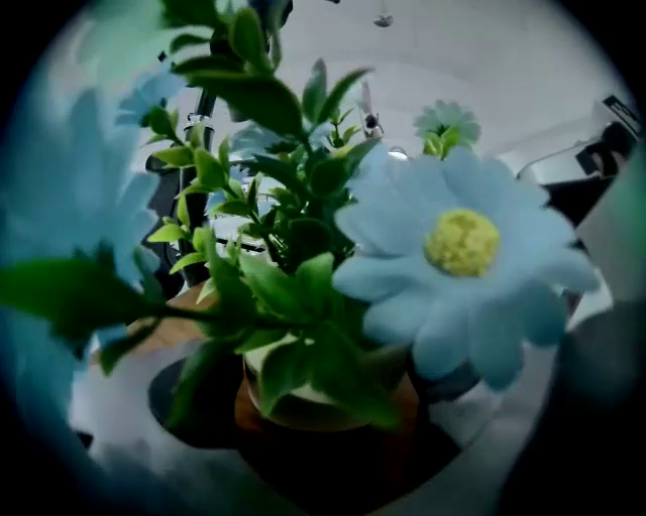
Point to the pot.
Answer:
(302, 403)

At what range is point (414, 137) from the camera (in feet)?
9.763

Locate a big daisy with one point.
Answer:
(465,242)
